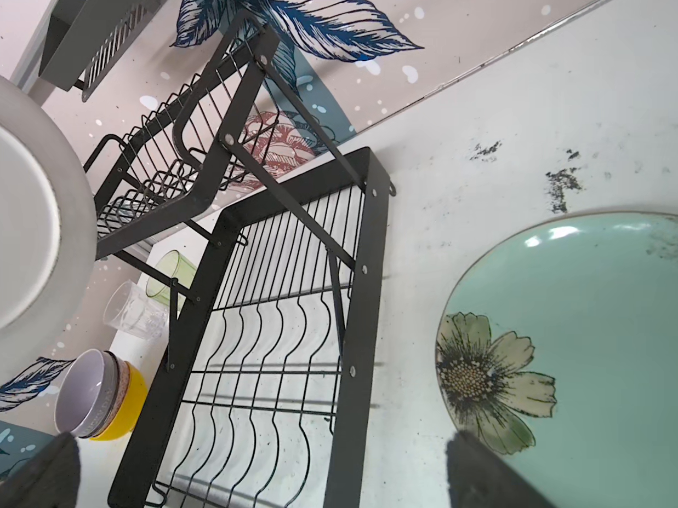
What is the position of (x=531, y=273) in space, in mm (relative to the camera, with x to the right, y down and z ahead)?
(145, 14, 328)

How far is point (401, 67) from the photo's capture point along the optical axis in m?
0.563

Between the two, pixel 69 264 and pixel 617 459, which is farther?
pixel 617 459

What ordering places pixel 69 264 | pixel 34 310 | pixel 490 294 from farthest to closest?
1. pixel 490 294
2. pixel 69 264
3. pixel 34 310

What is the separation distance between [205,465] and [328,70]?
0.537 metres

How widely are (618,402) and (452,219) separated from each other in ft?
0.653

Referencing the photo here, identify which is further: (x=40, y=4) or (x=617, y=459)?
(x=40, y=4)

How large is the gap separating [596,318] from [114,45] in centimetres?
52.4

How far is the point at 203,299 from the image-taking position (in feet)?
1.717

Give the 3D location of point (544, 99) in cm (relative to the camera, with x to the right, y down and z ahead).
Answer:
(21.1, -15.5, 43.9)

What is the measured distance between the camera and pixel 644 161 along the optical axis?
1.157 ft

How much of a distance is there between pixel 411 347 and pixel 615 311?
14.8 cm

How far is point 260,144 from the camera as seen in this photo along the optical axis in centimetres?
68.1

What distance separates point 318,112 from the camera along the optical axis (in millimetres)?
624

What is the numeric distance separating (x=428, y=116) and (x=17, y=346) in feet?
1.682

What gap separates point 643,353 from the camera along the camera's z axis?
28.2 cm

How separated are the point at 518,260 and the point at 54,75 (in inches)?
21.54

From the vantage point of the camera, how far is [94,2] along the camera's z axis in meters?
0.334

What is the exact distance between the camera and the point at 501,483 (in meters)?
0.082

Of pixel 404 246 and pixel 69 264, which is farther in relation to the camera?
pixel 404 246

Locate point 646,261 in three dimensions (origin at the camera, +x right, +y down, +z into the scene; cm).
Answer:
(20.0, 0.4, 29.6)

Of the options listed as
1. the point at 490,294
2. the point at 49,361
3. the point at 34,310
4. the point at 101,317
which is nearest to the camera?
the point at 34,310

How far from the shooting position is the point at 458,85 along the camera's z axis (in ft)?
1.740
